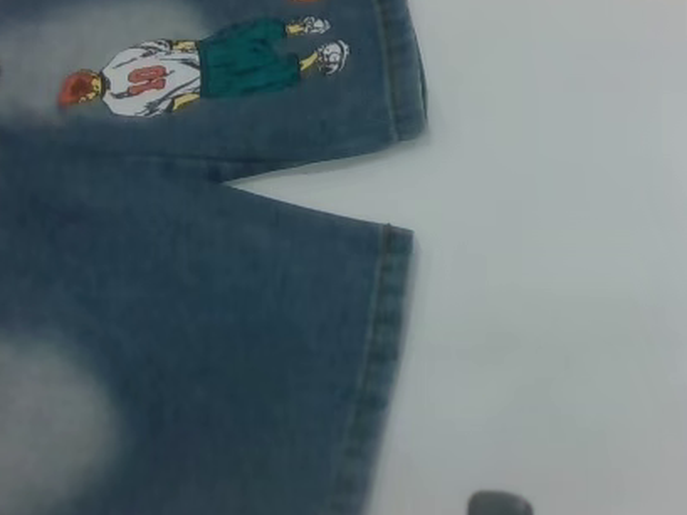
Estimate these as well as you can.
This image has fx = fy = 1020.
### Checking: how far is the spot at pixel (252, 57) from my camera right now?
24.7 inches

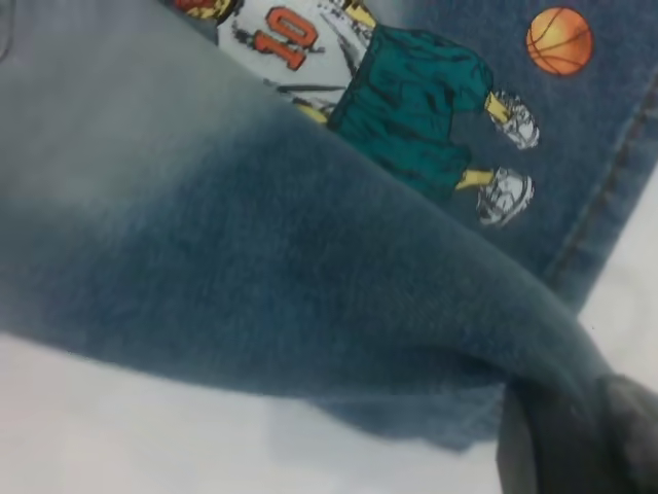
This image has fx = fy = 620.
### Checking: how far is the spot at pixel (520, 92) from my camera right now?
10.5 inches

